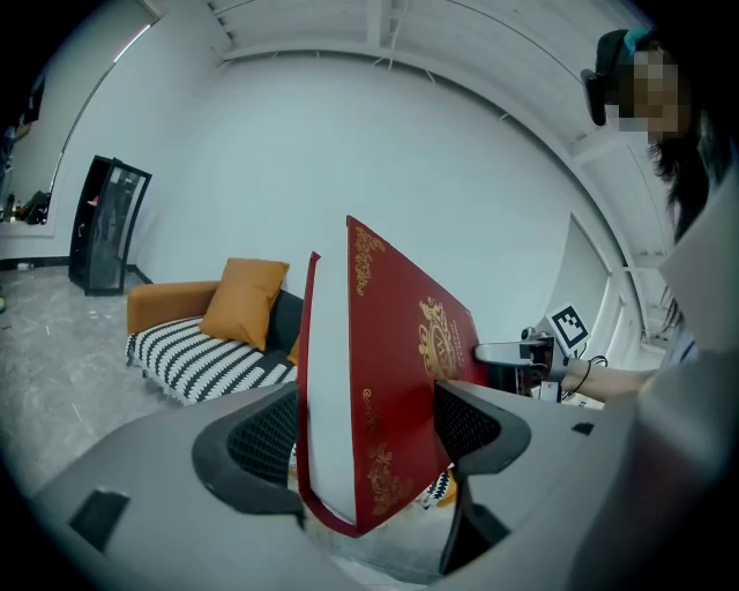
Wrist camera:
The spot at x=335, y=210 appears at a camera distance of 38.3 inches.
The range from the camera to the spot at x=307, y=156 is 36.0 inches.
In this image, the depth of the spot at x=291, y=282 is roughly 40.4 inches.
From the lens, the spot at x=452, y=144 is about 35.6 inches away.
The camera is separated from the spot at x=256, y=257 by 39.4 inches.
The z-distance from the camera to the spot at x=211, y=285 is 31.4 inches.
